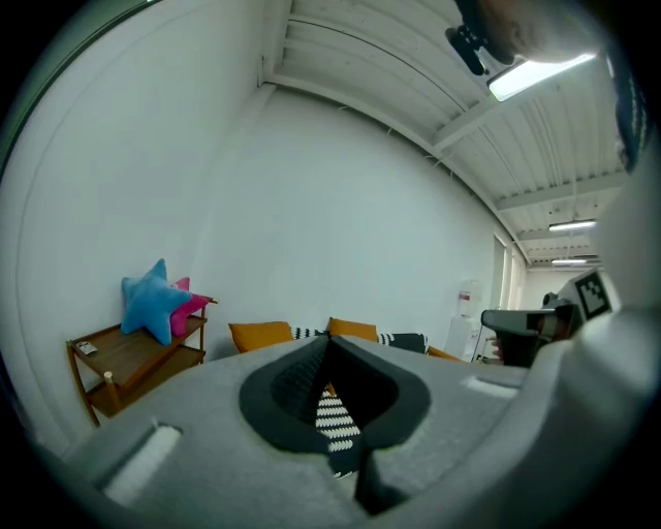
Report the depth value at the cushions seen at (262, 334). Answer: 0.81 m
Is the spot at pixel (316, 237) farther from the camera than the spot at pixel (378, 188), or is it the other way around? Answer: the spot at pixel (378, 188)
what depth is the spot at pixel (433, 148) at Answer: 1.38 m
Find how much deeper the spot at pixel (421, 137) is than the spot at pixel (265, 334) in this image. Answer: 0.50 m
